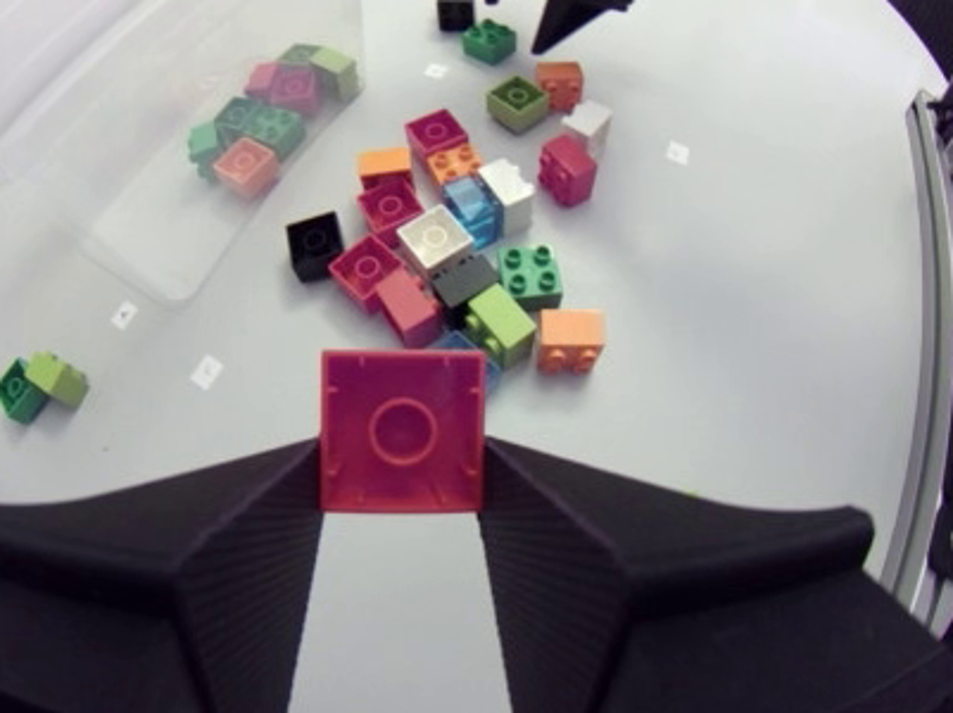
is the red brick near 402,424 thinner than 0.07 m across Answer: Yep
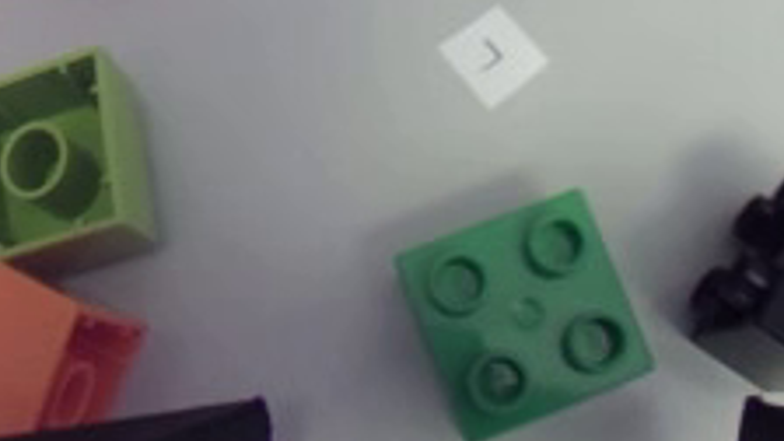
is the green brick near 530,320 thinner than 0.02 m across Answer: Nope
